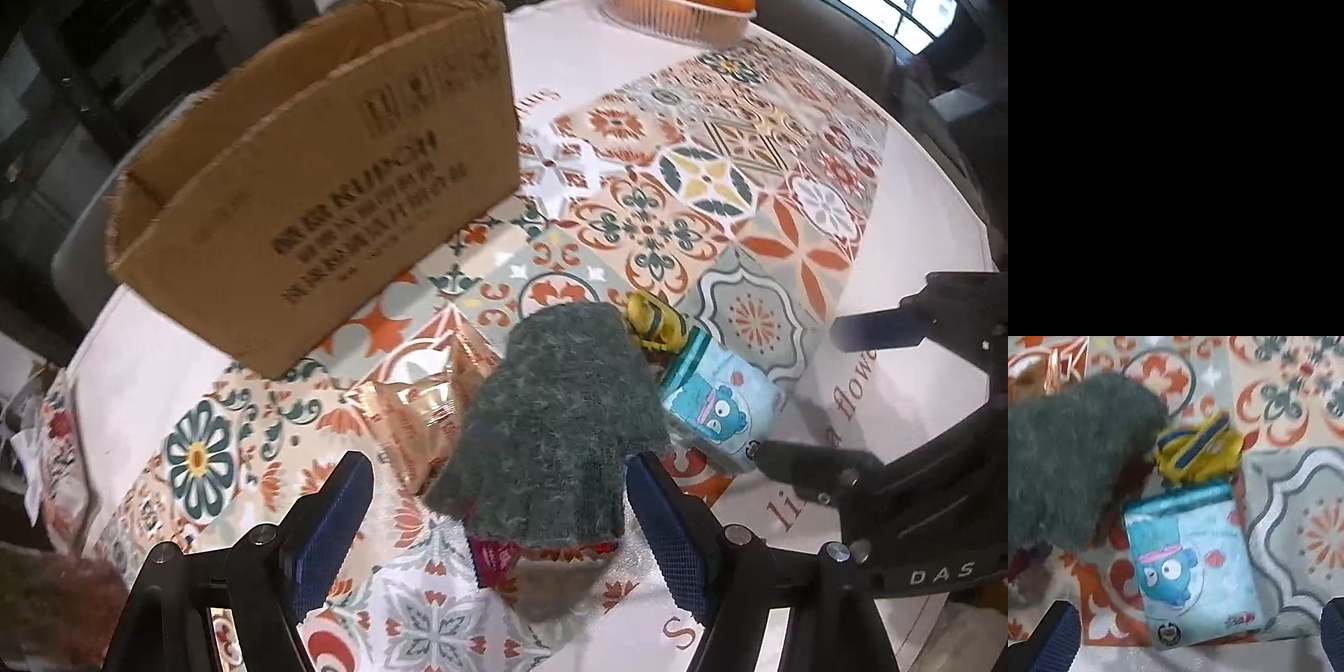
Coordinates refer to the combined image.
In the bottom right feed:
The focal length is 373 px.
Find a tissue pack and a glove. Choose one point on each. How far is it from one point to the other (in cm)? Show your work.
Tissue pack: at (1193, 560), depth ≈ 16.3 cm
Glove: at (1055, 463), depth ≈ 15.6 cm
Offset across the image ≈ 7.5 cm
Depth offset = 16.3 − 15.6 = 0.7 cm
Distance = √(offset across the image² + depth offset²) = √(7.5² + 0.7²) = 7.5 cm
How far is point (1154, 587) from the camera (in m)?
0.163
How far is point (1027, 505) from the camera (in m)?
0.152
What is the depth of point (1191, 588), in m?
0.160
